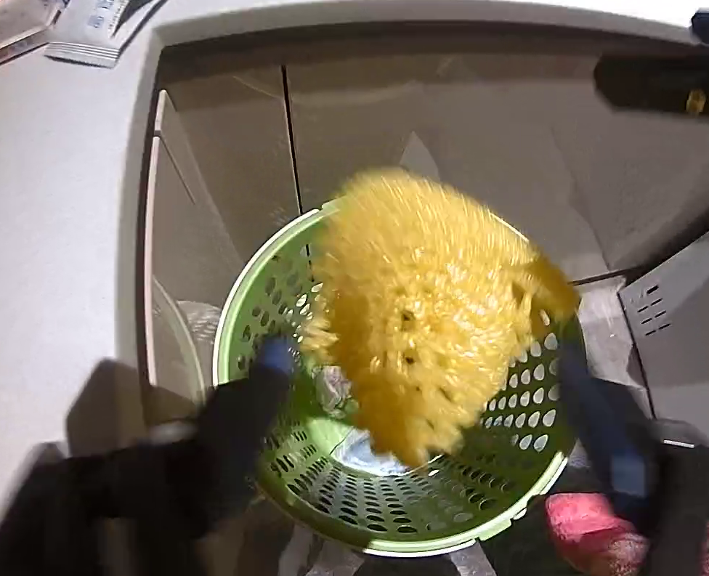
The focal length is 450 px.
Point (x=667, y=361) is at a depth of 35.0 inches.
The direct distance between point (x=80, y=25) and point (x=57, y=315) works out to 6.0 inches.
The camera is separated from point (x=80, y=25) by 6.9 inches.
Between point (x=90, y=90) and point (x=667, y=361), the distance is 46.0 inches.
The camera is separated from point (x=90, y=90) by 7.0 inches.
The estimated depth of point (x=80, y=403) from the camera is 5.3 inches.
